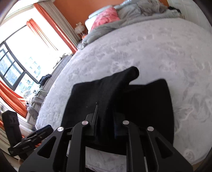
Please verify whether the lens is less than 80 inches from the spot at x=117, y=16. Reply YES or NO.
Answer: YES
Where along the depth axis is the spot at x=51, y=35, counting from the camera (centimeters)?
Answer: 156.5 centimeters.
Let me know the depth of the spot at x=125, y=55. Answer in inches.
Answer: The depth is 15.1 inches.
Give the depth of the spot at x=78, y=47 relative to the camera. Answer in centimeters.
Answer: Around 110.2 centimeters.
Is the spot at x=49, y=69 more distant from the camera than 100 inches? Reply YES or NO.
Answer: NO
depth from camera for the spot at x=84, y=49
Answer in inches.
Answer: The camera is 34.7 inches from the spot at x=84, y=49.
